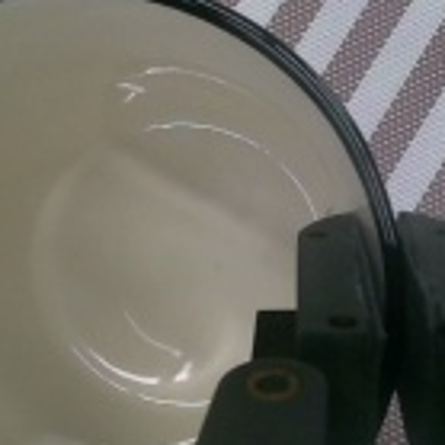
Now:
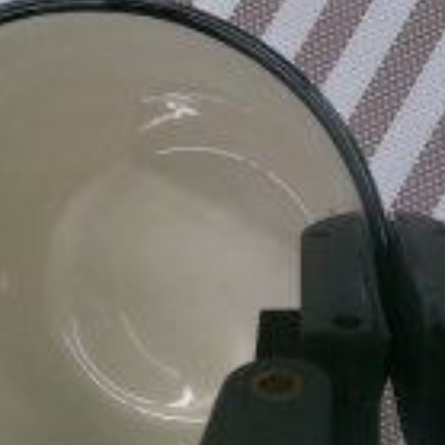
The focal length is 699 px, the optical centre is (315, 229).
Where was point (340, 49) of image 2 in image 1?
[378, 48]
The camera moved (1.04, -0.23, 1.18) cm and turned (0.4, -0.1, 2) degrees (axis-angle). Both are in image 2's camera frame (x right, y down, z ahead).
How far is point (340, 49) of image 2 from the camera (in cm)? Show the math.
Same point in image 1: (378, 48)
Lens distortion: small
With the camera's turn undone = (378, 48) rotated by (-0.4, 0.1, -2) degrees = (373, 51)
Parallax in x = 373 − 340 = 33 px
Pixels from centre = 373 − 315 = 58 px
Depth = (focal length × move right − pixels from centre × move ahead) / parallax = (699 × 1.04 − 58 × 1.18) / 33 = (726.96 − 68.44) / 33 = 658.52 / 33 = 20.0 cm
